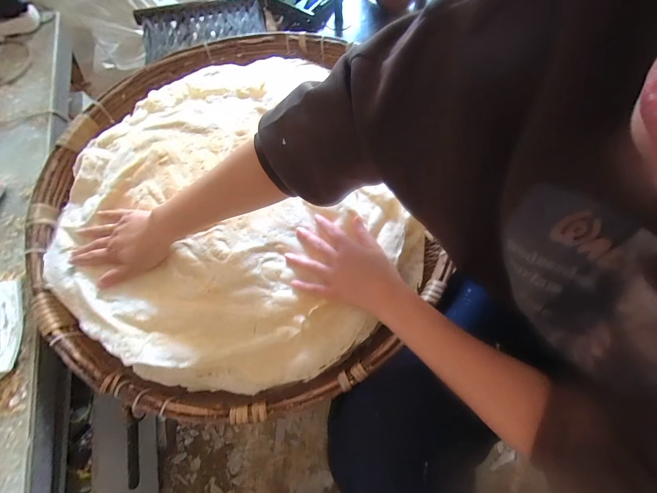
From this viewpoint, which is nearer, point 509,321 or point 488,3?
point 488,3

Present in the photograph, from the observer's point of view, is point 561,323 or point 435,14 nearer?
point 435,14

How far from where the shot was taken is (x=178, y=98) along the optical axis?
1.737 feet

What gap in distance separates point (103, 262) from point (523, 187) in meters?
0.523

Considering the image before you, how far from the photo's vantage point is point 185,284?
42.5cm

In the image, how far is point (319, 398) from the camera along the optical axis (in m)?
0.400

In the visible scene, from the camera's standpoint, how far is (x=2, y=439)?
0.404 m

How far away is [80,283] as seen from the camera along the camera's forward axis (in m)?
0.428

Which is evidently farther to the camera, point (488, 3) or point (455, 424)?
point (455, 424)

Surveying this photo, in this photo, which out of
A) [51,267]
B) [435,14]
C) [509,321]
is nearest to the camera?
[435,14]

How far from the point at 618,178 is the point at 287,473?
85.0cm

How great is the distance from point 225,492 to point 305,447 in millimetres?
216

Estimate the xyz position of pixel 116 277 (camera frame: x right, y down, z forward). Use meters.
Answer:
(-0.304, 0.044, 0.421)

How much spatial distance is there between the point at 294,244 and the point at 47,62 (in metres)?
0.739

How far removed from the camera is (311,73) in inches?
24.18

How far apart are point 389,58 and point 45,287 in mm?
551

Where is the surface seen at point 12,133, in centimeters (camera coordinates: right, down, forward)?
(-60.1, -21.5, 55.9)

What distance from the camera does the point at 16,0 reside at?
604mm

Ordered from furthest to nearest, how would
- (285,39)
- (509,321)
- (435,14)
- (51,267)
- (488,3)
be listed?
(285,39) → (51,267) → (509,321) → (435,14) → (488,3)

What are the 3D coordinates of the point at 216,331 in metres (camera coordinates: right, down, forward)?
(-0.152, 0.114, 0.398)

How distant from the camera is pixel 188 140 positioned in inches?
19.25

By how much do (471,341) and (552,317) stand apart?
0.076 meters

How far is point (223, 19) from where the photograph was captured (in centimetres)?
75.0
